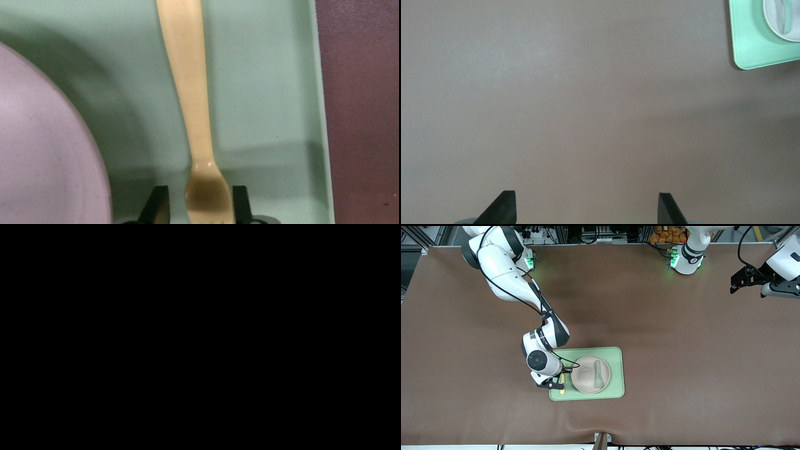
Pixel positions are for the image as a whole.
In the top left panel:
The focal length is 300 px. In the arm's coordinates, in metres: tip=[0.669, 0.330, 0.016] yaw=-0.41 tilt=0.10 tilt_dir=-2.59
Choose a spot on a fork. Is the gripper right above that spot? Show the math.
Fork: at (191, 106)
Going straight down, the gripper lands at: (200, 201)
Offset right in the image ≈ -0.004 m
Offset up in the image ≈ 0.054 m
Image right, in the arm's axes = (cos(yaw), sin(yaw)) = (cos(-0.41), sin(-0.41)) = (0.917, -0.399)
Image up, in the arm's axes = (-sin(yaw), cos(yaw)) = (0.399, 0.917)
Move = offset right × image right + offset up × image up = -0.004 × (0.917, -0.399) + 0.054 × (0.399, 0.917) = (0.018, 0.051) m
Goal = tip + move = (0.669, 0.330) + (0.018, 0.051) = (0.687, 0.381) m
Length of the move = √(0.018² + 0.051²) = 0.054 m
Lined up (within 0.02 m)? 0.054 ≥ 0.02, so no
